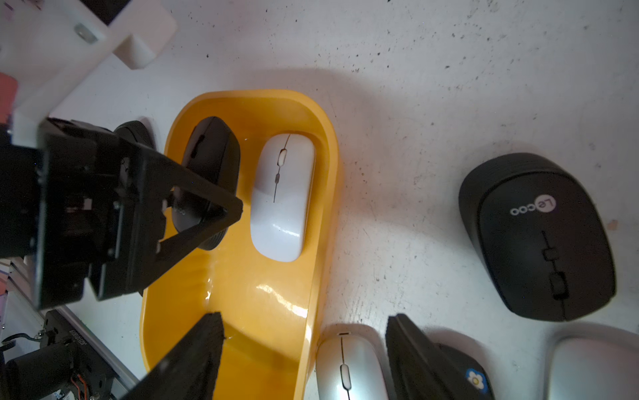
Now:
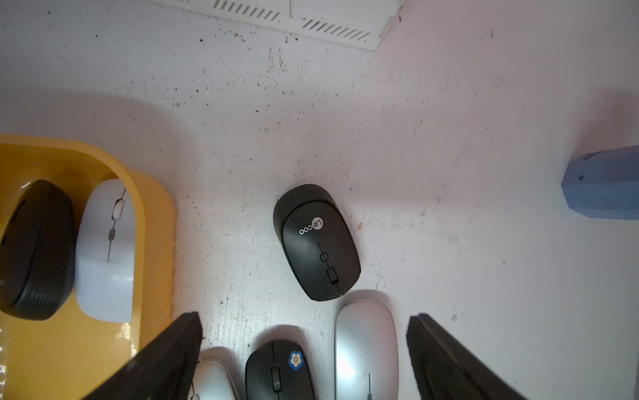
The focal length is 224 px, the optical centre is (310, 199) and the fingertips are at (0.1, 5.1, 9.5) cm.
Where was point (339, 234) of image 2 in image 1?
[583, 225]
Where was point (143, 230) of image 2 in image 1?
[334, 180]
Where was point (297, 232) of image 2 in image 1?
[507, 211]
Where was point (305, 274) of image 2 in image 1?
[508, 272]
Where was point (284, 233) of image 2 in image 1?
[482, 209]
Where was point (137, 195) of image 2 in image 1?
[334, 139]
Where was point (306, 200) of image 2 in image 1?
[527, 170]
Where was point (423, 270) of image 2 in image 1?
out of view
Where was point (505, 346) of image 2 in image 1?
out of view
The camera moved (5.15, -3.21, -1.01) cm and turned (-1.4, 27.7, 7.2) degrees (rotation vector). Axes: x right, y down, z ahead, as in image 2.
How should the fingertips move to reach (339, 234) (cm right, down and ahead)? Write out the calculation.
Match in image 1: (583, 225)
Lens distortion: small
Corrected for the turn = (583, 225) rotated by (1.4, -27.7, -7.2) degrees = (405, 194)
Shift in x = 405 − 339 = 66 px
Pixels from centre = 405 − 310 = 95 px
Depth = (focal length × move right − pixels from centre × move ahead) ÷ shift = (224 × 5.15 − 95 × (-1.01)) ÷ 66 = (1153.6 − (-95.95)) ÷ 66 = 1249.55 ÷ 66 = 18.9 cm
Right of the camera ≈ 2.5 cm
Down from the camera ≈ 2.7 cm
Offset = (right, down, depth) − fingertips = (2.5, 2.7, 18.9) − (0.1, 5.1, 9.5) = (2.4, -2.4, 9.4) cm
Between the fingers? no
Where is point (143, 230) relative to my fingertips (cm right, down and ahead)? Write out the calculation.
Match in image 1: (334, 180)
Lens distortion: small
Corrected for the turn = (334, 180) rotated by (1.4, -27.7, -7.2) degrees = (218, 177)
Shift in x = 218 − 143 = 75 px
Pixels from centre = 218 − 310 = -92 px
Depth = (focal length × move right − pixels from centre × move ahead) ÷ shift = (224 × 5.15 − (-92) × (-1.01)) ÷ 75 = (1153.6 − 92.92) ÷ 75 = 1060.68 ÷ 75 = 14.1 cm
Right of the camera ≈ -10.5 cm
Down from the camera ≈ 1.8 cm
Offset = (right, down, depth) − fingertips = (-10.5, 1.8, 14.1) − (0.1, 5.1, 9.5) = (-10.6, -3.3, 4.6) cm
Between the fingers? no
